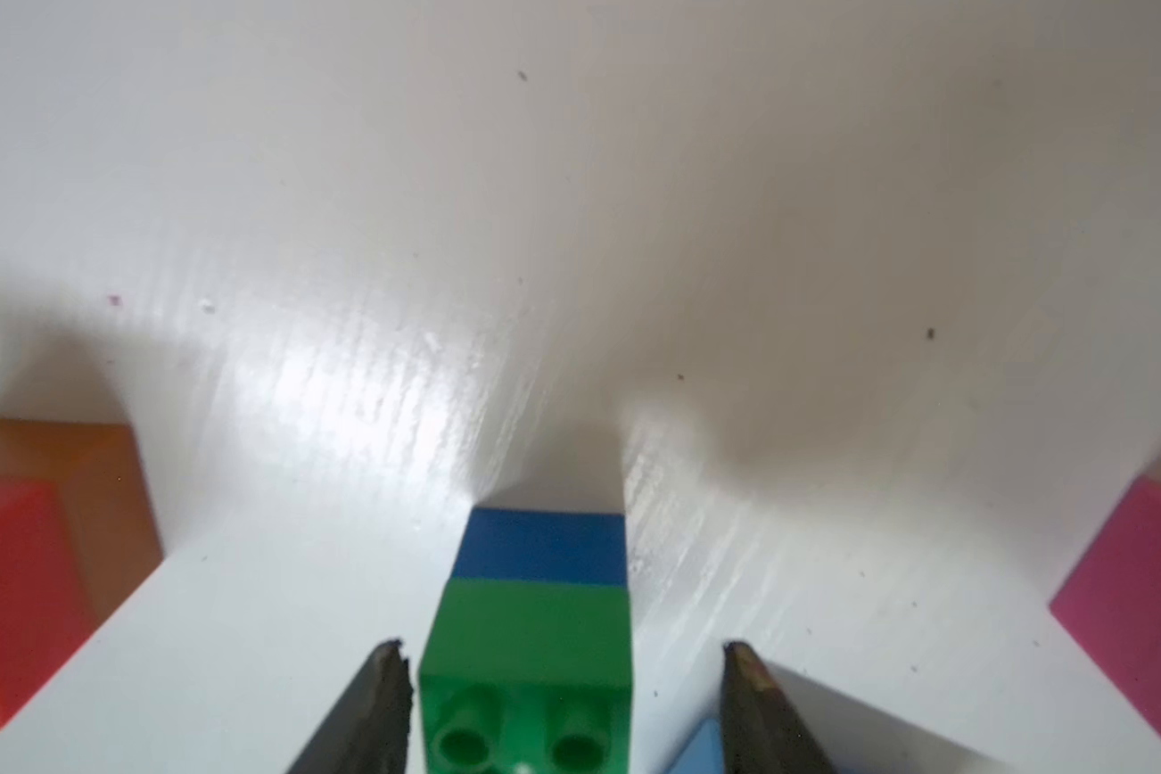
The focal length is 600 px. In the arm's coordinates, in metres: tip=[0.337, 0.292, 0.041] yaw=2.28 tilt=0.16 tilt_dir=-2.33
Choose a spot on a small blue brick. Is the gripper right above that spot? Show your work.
Small blue brick: at (516, 546)
Where the gripper would land: (562, 688)
Offset right in the image ≈ -0.009 m
Offset up in the image ≈ 0.011 m
Image right, in the arm's axes = (cos(yaw), sin(yaw)) = (cos(2.28), sin(2.28)) = (-0.651, 0.759)
Image up, in the arm's axes = (-sin(yaw), cos(yaw)) = (-0.759, -0.651)
Move = offset right × image right + offset up × image up = -0.009 × (-0.651, 0.759) + 0.011 × (-0.759, -0.651) = (-0.002, -0.014) m
Target = tip + move = (0.337, 0.292) + (-0.002, -0.014) = (0.335, 0.278) m
Distance to move = √((-0.002)² + (-0.014)²) = 0.014 m
Lined up (within 0.02 m)? 0.014 < 0.02, so yes
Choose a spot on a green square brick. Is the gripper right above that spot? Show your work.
Green square brick: at (528, 654)
Where the gripper would land: (562, 688)
Offset right in the image ≈ -0.005 m
Offset up in the image ≈ 0.011 m
Image right, in the arm's axes = (cos(yaw), sin(yaw)) = (cos(2.28), sin(2.28)) = (-0.651, 0.759)
Image up, in the arm's axes = (-sin(yaw), cos(yaw)) = (-0.759, -0.651)
Move = offset right × image right + offset up × image up = -0.005 × (-0.651, 0.759) + 0.011 × (-0.759, -0.651) = (-0.005, -0.011) m
Target = tip + move = (0.337, 0.292) + (-0.005, -0.011) = (0.332, 0.281) m
Distance to move = √((-0.005)² + (-0.011)²) = 0.012 m
Lined up (within 0.02 m)? 0.012 < 0.02, so yes
